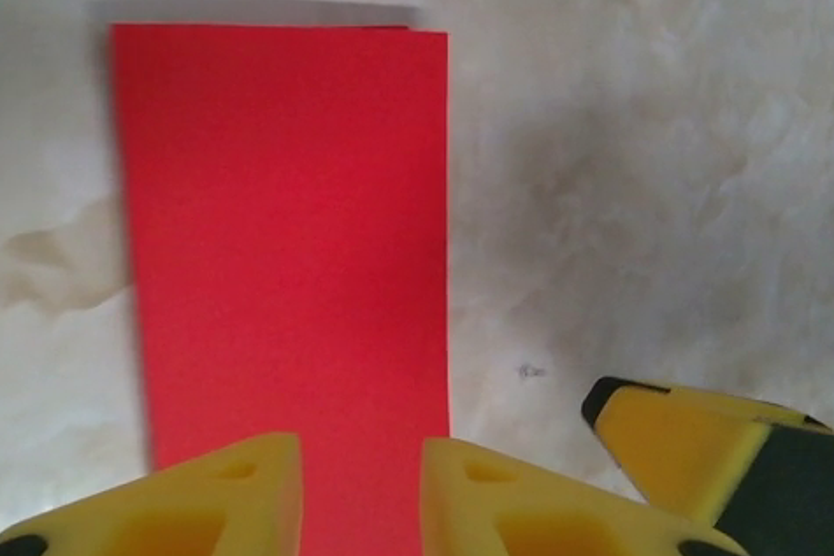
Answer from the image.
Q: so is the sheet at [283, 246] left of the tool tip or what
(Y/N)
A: Y
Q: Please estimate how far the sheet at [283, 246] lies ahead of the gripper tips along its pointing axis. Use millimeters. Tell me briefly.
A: Looking down the gripper's axis, the fingertips are behind the sheet at [283, 246] by 100 mm.
